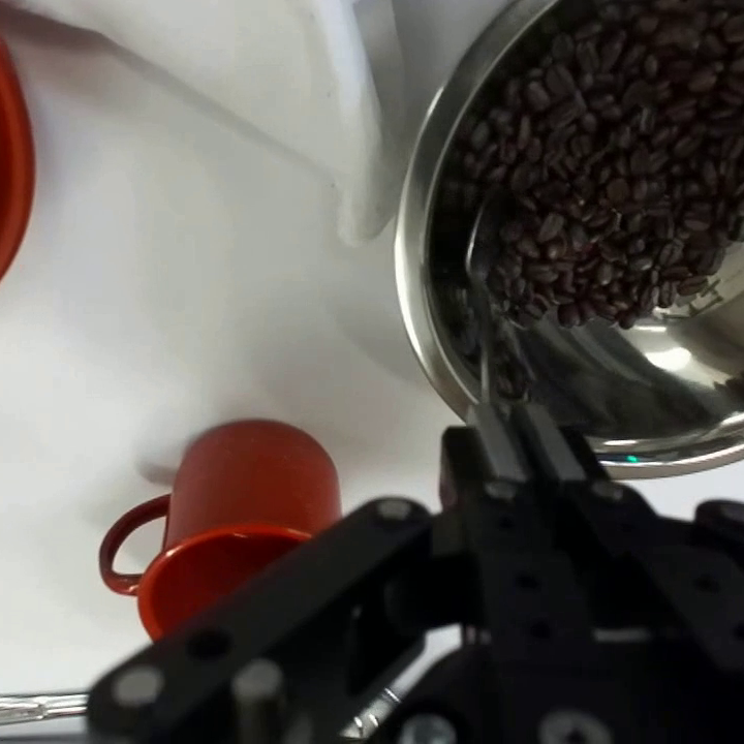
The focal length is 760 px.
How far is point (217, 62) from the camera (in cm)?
23.6
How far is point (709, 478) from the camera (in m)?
0.397
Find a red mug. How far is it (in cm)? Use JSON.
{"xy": [253, 481], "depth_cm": 31.7}
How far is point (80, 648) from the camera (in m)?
0.433
